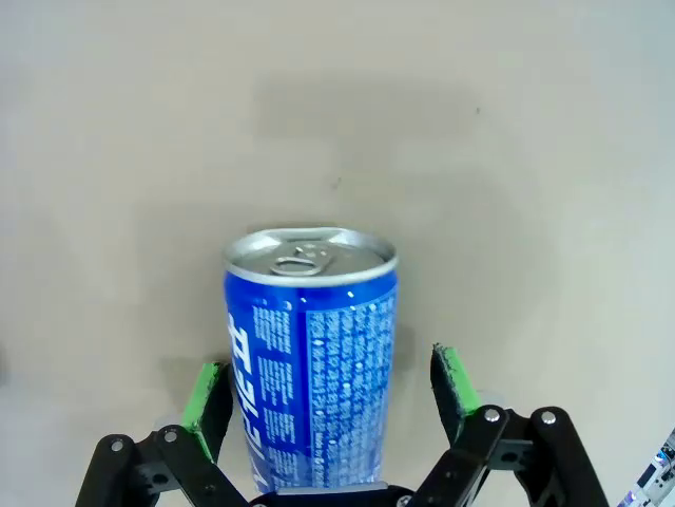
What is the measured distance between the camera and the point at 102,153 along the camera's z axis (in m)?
0.12

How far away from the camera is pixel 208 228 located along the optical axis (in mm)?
134

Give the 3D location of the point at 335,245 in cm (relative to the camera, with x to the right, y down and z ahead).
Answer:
(0.0, -0.6, 12.5)

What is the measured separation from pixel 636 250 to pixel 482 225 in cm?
10.9

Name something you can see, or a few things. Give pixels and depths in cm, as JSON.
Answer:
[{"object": "tipped drink", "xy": [310, 349], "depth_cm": 9.4}]

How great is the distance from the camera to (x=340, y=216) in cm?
13.9

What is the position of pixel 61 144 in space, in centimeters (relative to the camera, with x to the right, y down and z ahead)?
(-10.7, -4.7, 11.4)

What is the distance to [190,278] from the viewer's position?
138mm

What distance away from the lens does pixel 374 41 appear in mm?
120

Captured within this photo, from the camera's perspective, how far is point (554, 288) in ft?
0.53

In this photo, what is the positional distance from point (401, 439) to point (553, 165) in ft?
0.49

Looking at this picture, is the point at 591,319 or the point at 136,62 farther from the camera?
the point at 591,319

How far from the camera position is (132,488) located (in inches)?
3.07

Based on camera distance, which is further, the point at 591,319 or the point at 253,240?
the point at 591,319

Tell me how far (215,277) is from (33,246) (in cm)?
8.5

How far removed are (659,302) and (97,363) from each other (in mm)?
320

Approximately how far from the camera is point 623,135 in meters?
0.14

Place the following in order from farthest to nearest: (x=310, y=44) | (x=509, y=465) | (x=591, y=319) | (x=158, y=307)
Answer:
1. (x=591, y=319)
2. (x=158, y=307)
3. (x=310, y=44)
4. (x=509, y=465)
